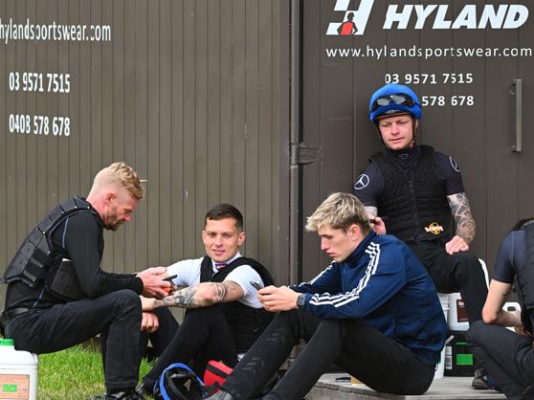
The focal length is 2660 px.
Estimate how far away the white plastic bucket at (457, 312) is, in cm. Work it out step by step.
Edge pixels: (458, 292), (457, 331)
Actual size ≈ 23.6 cm
Apparent size = √((458 − 457)² + (331 − 292)²) = 39 px
Depth = focal length × actual size / apparent size = 2660 × 23.6 / 39 = 1609.6 cm
